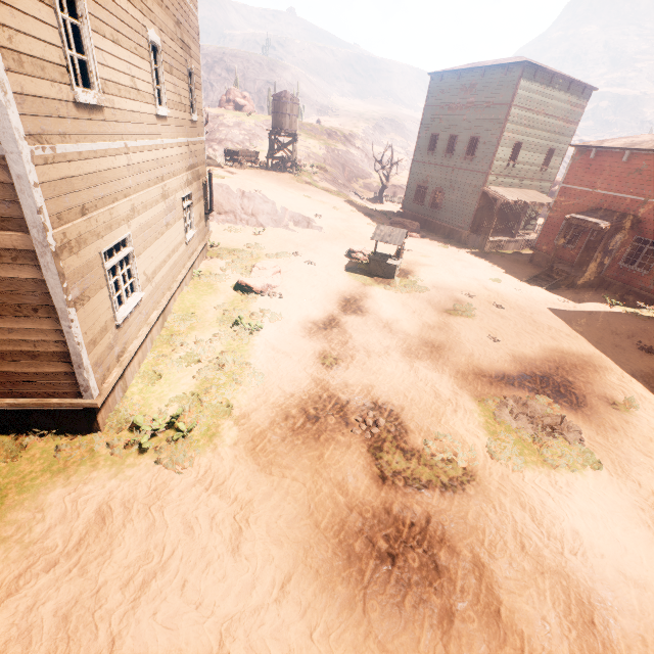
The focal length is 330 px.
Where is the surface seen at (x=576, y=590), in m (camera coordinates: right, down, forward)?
(3.92, 4.13, 5.13)

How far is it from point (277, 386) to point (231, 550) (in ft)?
12.7

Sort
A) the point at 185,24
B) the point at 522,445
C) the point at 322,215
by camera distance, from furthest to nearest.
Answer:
the point at 322,215 → the point at 185,24 → the point at 522,445

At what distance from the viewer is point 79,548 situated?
4.80m

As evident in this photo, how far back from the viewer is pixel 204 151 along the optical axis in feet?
47.2

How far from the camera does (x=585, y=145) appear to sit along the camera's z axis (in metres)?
18.5

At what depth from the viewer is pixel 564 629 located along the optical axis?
4.66 m

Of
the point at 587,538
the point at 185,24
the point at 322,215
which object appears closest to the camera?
the point at 587,538

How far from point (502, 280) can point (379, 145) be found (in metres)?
55.5

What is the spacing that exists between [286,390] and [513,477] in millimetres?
5363

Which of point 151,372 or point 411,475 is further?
point 151,372

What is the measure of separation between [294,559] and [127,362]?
203 inches

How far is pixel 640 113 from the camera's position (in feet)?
260

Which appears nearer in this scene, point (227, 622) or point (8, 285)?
point (227, 622)

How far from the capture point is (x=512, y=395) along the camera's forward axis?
9125 mm

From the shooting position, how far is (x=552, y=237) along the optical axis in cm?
2073

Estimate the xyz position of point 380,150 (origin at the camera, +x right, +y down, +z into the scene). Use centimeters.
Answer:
(942, -3096, 5744)

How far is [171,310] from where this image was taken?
1080 cm

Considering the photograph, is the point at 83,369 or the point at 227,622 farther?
the point at 83,369

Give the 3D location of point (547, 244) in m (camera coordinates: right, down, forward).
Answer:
(14.19, -5.30, 21.08)

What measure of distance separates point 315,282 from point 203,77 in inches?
2951

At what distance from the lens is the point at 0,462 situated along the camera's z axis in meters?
5.61

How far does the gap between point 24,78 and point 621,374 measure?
15.9 meters
